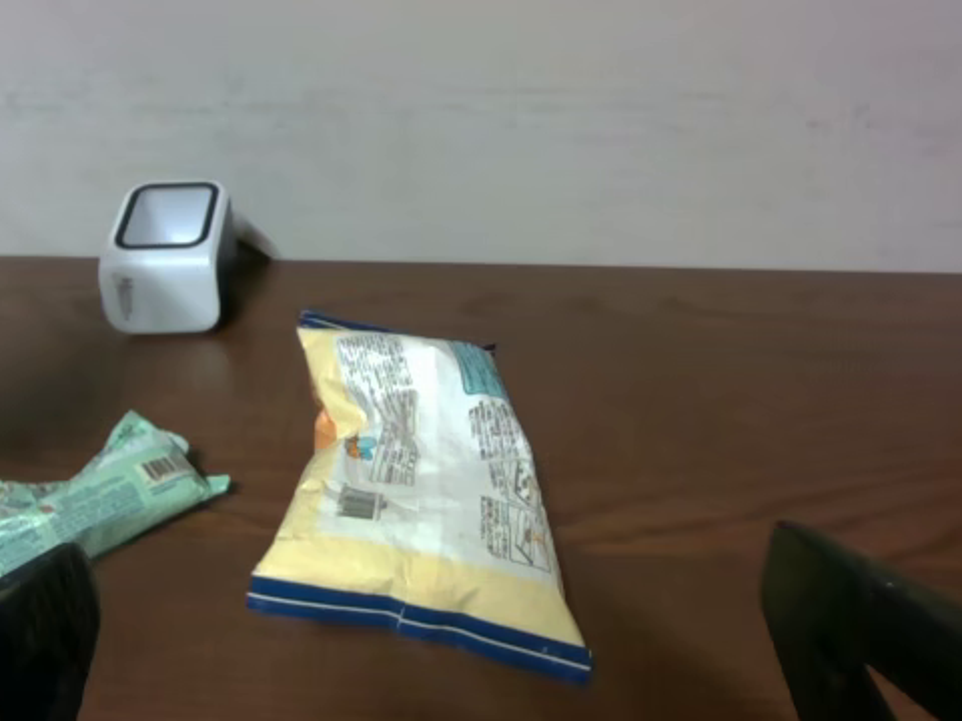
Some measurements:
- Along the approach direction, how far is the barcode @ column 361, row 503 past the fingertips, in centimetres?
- about 14.5 centimetres
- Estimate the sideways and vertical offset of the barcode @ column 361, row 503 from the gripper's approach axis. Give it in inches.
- left: 0.9 inches, then down: 3.7 inches
